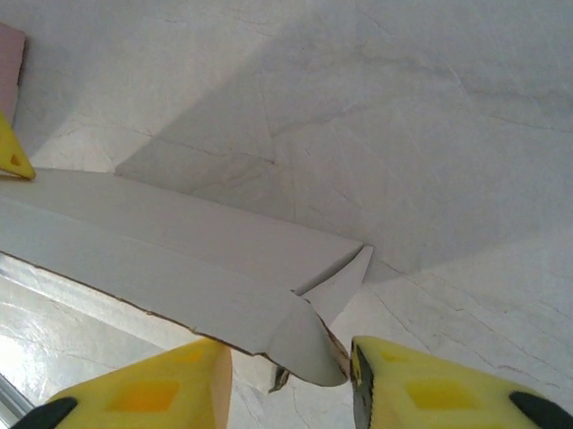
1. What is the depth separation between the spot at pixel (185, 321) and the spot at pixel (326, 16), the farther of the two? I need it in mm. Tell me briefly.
Just about 142mm.
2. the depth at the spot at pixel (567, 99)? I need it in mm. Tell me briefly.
Approximately 191mm.
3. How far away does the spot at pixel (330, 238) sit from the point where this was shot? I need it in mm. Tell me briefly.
That's 218mm.
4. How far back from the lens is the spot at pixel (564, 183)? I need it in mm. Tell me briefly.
Maybe 193mm.
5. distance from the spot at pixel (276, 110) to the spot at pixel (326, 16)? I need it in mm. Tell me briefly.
That's roughly 63mm.
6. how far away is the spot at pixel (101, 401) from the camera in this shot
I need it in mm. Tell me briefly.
The camera is 65mm from the spot at pixel (101, 401).
